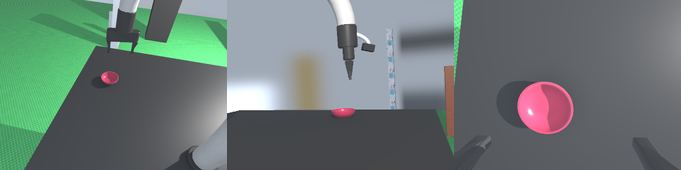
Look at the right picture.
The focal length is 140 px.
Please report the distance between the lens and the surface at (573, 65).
approx. 23cm

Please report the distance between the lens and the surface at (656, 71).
approx. 22cm

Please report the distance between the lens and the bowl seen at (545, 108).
approx. 25cm

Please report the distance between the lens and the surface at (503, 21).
approx. 22cm

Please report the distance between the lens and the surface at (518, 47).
approx. 23cm

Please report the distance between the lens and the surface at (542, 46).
approx. 22cm

